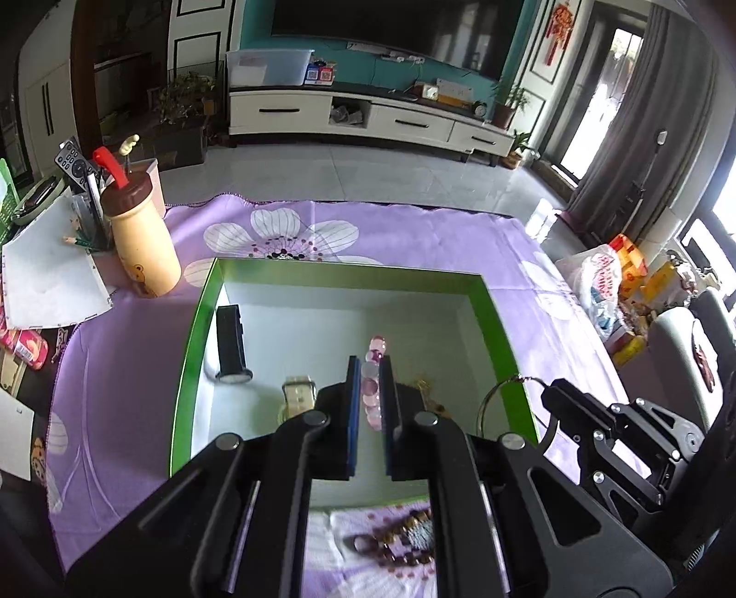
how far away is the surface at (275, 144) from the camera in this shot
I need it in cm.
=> The camera is 154.5 centimeters from the surface at (275, 144).
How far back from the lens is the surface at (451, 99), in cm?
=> Estimated at 169.3 centimeters.
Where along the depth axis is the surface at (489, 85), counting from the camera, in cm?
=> 162.4 centimeters or so.
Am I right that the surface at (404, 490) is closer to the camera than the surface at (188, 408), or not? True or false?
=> False
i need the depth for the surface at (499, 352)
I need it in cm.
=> Roughly 24.8 centimeters from the viewpoint.
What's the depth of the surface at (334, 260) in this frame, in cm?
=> Maybe 36.7 centimeters.
